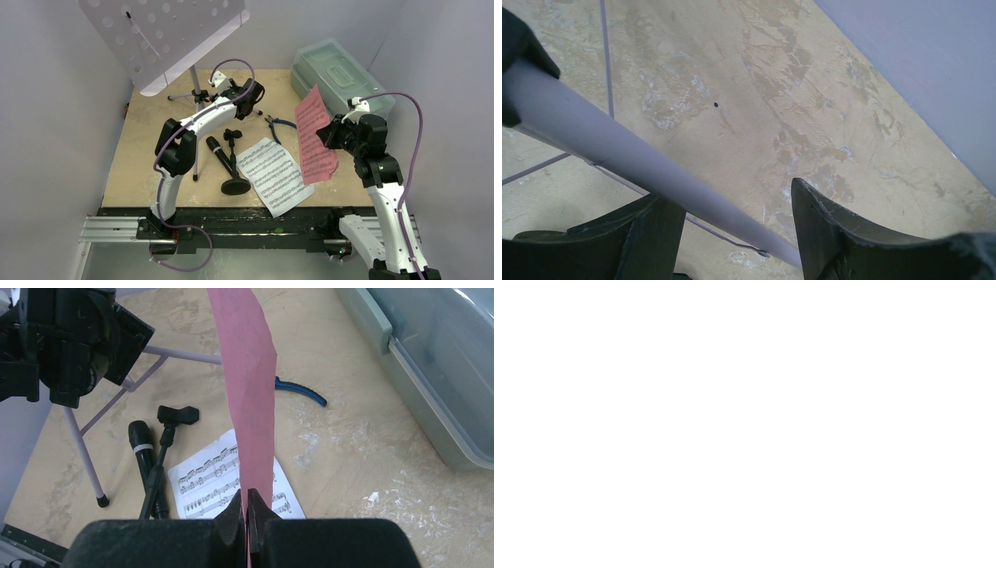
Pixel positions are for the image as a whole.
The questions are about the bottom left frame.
Query: Which one's further back, pixel 348,317 or pixel 12,417?
Result: Pixel 12,417 lies farther out.
Query: how far behind pixel 69,303, depth-wise, is pixel 313,314 in meters?
Result: That's about 0.261 meters.
Query: How much is the distance from pixel 358,493 to pixel 438,346 in meters?
Result: Roughly 0.211 meters.
Query: Is pixel 438,346 nearer to the point the photo was taken from than pixel 358,493?
Result: yes
